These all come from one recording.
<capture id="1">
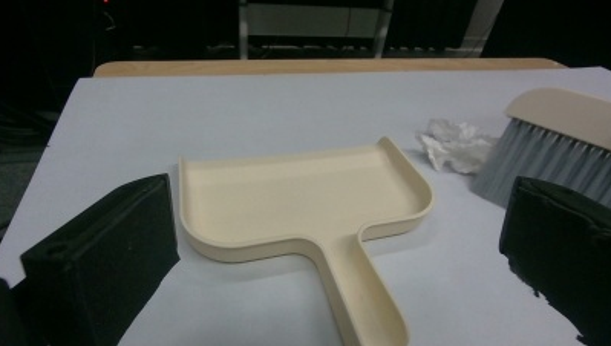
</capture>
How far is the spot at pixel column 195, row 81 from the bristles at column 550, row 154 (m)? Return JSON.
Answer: {"estimate_m": 0.346}
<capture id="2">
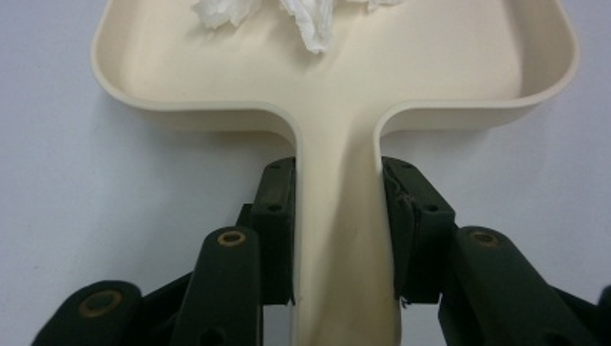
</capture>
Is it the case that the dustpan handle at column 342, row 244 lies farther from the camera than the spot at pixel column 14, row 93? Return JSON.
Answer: {"estimate": false}
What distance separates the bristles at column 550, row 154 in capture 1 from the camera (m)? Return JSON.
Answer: {"estimate_m": 0.242}
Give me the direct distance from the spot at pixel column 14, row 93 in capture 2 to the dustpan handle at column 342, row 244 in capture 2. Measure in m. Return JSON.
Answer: {"estimate_m": 0.166}
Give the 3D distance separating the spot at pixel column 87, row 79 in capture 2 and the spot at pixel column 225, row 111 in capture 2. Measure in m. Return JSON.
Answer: {"estimate_m": 0.101}
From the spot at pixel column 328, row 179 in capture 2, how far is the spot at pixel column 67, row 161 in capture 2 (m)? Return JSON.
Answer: {"estimate_m": 0.119}
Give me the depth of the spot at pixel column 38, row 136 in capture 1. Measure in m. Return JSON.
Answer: {"estimate_m": 1.249}
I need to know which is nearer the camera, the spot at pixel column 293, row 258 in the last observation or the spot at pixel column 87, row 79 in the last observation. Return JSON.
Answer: {"estimate": "spot at pixel column 293, row 258 in the last observation"}
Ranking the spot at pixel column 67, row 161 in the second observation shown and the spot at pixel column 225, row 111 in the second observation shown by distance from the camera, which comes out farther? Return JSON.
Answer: {"estimate": "spot at pixel column 67, row 161 in the second observation shown"}
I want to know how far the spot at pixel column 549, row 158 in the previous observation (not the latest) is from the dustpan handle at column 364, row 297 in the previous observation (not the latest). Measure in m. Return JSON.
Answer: {"estimate_m": 0.177}
